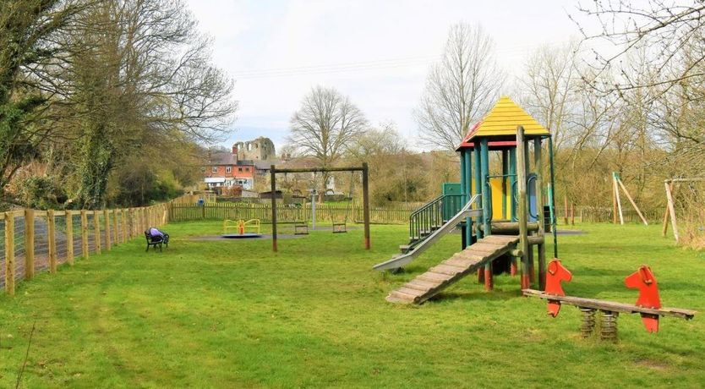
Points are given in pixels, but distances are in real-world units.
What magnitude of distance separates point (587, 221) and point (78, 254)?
30856 mm

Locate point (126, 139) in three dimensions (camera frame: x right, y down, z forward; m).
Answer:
(-10.14, -2.44, 26.55)

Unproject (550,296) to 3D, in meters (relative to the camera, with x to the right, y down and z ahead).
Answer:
(2.54, 1.30, 7.58)

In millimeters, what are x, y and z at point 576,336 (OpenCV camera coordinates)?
(2857, 1802, 7539)

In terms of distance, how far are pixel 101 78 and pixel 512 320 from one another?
14994 millimetres

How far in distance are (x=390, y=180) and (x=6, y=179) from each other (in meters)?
31.6

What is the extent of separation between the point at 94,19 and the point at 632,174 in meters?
15.6

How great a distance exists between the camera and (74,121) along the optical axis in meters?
19.0

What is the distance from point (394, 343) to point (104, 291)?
6007mm

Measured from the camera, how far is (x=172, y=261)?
16.0m

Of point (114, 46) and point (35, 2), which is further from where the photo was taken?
point (114, 46)

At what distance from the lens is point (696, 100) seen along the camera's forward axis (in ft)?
16.6

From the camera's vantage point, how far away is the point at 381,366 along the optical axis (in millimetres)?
6258

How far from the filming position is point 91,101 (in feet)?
60.8

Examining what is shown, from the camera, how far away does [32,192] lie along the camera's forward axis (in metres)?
28.3

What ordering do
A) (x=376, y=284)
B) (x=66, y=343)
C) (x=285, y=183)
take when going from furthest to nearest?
(x=285, y=183)
(x=376, y=284)
(x=66, y=343)

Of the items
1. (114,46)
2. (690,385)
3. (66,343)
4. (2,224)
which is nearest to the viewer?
(690,385)

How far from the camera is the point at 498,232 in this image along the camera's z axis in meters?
12.6

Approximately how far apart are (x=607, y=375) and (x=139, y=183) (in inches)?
1705

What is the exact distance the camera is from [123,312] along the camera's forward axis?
8.75 metres

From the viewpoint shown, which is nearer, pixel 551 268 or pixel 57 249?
pixel 551 268

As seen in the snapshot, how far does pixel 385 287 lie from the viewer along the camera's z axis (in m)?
12.0

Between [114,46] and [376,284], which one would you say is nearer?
[376,284]
